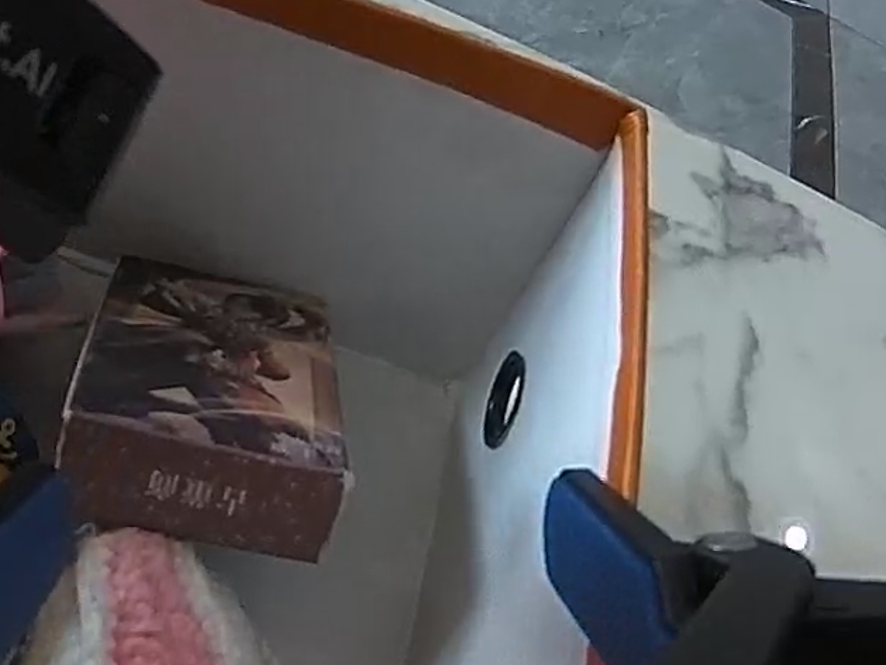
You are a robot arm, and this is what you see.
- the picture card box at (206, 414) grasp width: 5.5 cm
